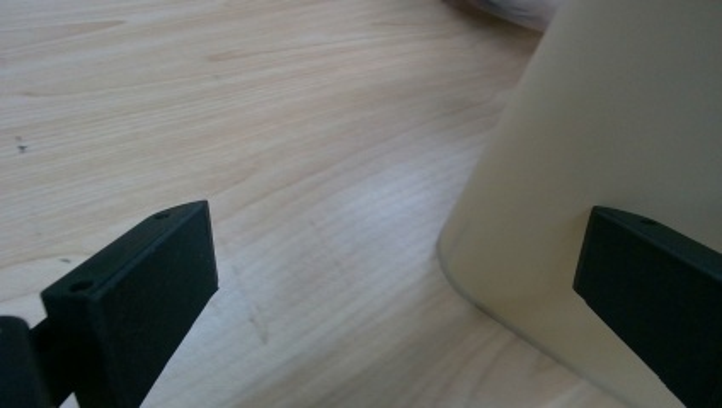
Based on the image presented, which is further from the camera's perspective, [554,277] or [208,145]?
[208,145]

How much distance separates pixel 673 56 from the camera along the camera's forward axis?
2.78 inches

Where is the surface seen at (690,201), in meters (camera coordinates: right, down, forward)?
(0.072, -0.001, 0.080)

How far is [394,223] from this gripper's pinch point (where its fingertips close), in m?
0.057

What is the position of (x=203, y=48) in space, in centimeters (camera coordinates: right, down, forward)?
(-9.6, -9.5, 22.4)

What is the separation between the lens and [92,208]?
0.155 m

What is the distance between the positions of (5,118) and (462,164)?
0.226 metres

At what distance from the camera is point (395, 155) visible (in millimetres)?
194

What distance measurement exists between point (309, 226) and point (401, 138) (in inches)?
2.93

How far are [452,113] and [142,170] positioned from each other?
0.167m

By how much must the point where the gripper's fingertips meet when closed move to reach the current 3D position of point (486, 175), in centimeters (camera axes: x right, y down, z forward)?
(2.9, -1.6, 0.2)

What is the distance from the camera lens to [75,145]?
0.172 metres

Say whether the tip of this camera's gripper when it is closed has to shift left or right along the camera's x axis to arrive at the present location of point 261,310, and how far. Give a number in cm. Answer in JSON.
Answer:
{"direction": "left", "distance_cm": 4.8}

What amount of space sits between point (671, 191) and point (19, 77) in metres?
0.277

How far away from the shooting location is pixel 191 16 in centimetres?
24.1

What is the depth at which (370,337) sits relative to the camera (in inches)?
5.51

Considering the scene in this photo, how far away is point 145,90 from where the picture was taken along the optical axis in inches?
7.78

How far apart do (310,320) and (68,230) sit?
10.5 cm

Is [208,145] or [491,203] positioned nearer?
[491,203]

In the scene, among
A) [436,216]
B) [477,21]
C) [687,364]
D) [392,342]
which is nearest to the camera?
[687,364]

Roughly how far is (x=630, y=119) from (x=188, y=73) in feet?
0.692

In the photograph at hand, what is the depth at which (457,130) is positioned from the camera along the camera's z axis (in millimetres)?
211

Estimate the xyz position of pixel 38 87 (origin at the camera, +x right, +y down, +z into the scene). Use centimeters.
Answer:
(-16.7, -6.0, 18.9)

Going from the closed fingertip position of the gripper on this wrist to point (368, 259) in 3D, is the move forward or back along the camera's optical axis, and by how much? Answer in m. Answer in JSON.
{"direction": "forward", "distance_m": 0.045}

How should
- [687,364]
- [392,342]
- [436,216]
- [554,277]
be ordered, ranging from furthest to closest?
[436,216]
[392,342]
[554,277]
[687,364]

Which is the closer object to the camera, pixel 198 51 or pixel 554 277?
pixel 554 277

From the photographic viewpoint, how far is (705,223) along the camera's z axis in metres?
0.081
